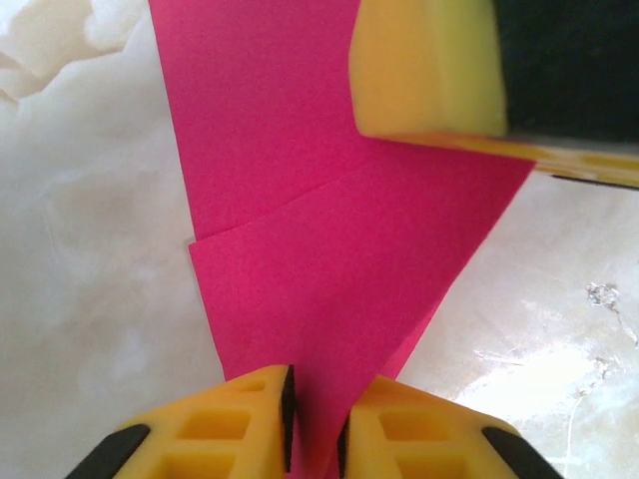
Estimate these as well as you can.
From the viewpoint of this photo, the point at (280, 361) is 10.2 cm away.
From the viewpoint of this photo, the point at (137, 334) is 10.9 cm away.
The camera sees the point at (41, 34) at a depth of 11.7 cm.
The estimated depth of the point at (476, 378) from the camera is 10.7 cm.
Measured from the camera, the point at (554, 354) is 10.7 cm away.
The point at (457, 179) has a depth from the camera of 8.5 cm.
